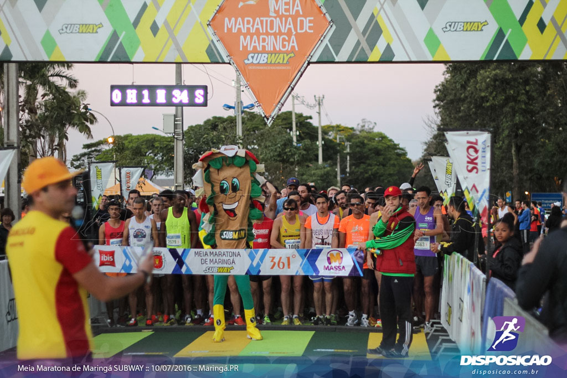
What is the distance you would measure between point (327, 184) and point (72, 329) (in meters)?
37.4

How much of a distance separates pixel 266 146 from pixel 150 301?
40.0ft

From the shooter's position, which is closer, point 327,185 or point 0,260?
point 0,260

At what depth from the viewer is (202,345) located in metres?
8.35

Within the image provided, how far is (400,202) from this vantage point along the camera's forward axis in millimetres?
7516

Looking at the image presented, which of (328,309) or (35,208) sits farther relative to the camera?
(328,309)

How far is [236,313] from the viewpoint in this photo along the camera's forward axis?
9.55 metres

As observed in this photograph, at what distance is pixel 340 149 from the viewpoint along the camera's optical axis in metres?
77.0

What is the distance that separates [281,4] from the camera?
10.9m

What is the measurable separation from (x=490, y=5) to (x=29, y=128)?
64.6ft

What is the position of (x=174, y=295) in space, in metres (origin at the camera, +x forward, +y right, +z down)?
(10.12, -1.73, 1.69)

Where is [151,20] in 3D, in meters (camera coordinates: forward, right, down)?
(11.28, -2.33, -2.98)

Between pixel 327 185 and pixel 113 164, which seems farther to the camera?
pixel 327 185

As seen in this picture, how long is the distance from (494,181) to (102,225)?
33484 mm

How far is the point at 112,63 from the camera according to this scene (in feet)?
37.5

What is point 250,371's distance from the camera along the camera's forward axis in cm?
663

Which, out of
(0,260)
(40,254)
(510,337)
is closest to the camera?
(40,254)

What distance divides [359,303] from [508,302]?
17.2 ft

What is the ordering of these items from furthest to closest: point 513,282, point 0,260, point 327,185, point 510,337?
1. point 327,185
2. point 0,260
3. point 513,282
4. point 510,337

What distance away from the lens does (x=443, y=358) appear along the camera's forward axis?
689cm

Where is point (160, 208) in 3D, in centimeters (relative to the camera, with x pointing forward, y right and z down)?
(996, -192, 30)

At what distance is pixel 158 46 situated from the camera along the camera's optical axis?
11250mm

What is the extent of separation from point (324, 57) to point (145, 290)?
195 inches
